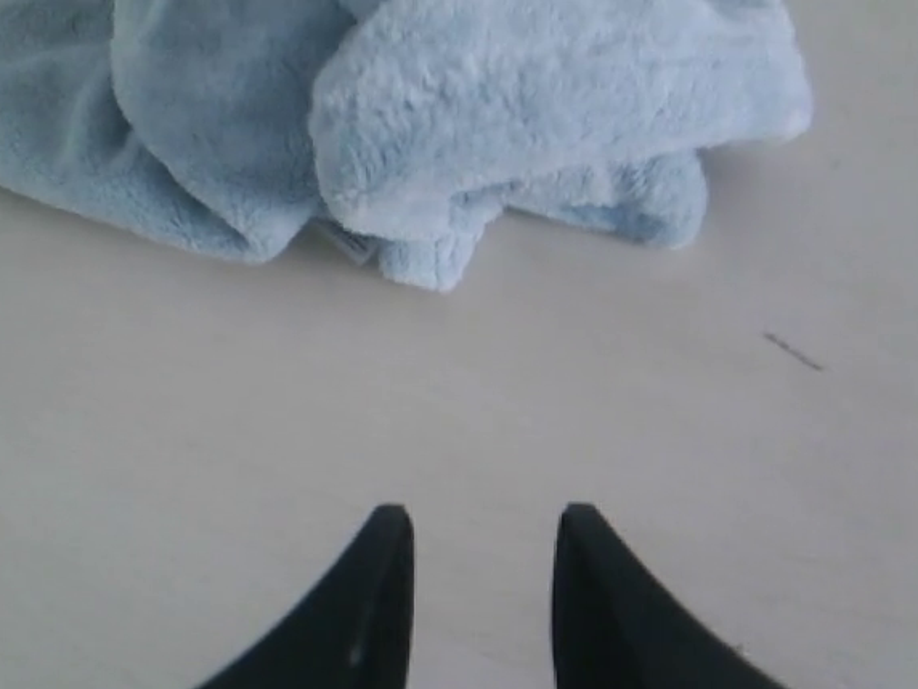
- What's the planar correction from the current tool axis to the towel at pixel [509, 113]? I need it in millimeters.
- 5 mm right / 61 mm up
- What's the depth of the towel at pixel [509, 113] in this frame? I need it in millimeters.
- Roughly 163 mm
